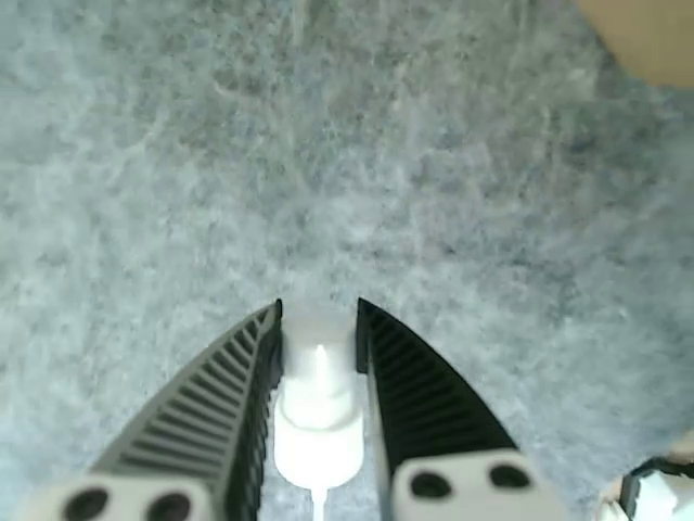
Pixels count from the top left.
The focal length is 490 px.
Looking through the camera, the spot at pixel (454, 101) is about 13.6cm away.
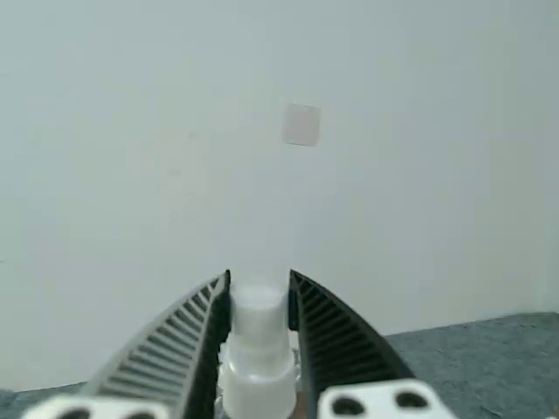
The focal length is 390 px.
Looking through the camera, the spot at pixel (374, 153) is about 58.6cm away.
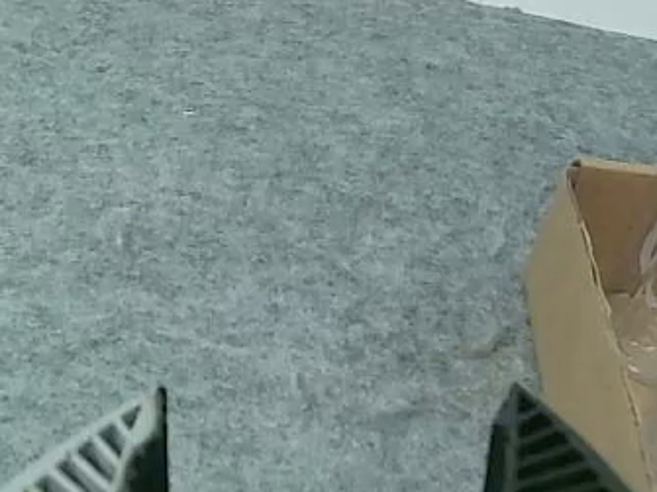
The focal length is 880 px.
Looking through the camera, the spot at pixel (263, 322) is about 24.2cm away.
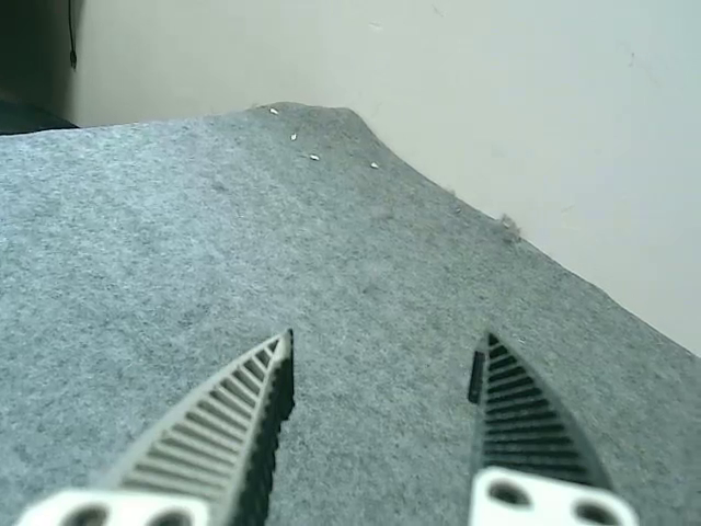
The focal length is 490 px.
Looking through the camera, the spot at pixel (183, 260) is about 27.7cm away.
